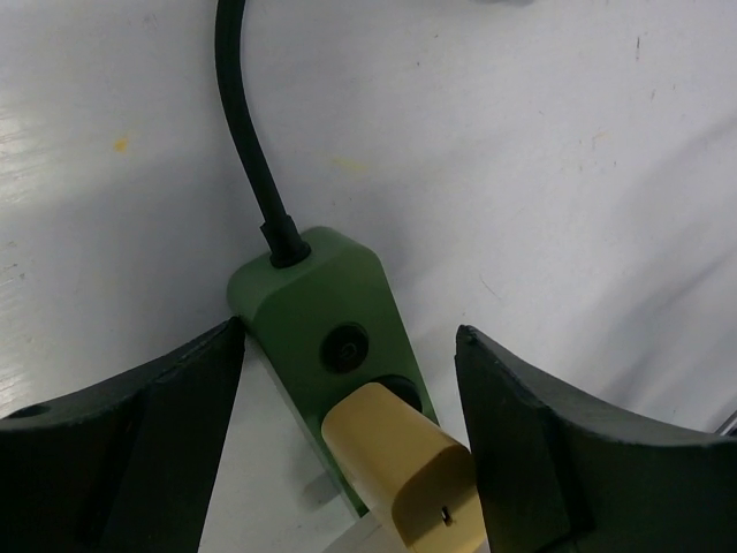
Input: How much left-right adjustment before the fingers are lined up with the green power strip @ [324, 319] (centimeters)?
Output: 0.7 cm to the left.
Input: For the next grasp on the yellow plug, shift left or shift right?
Output: Right.
Input: Depth of the yellow plug from the viewer (centimeters)?
Output: 11.3 cm.
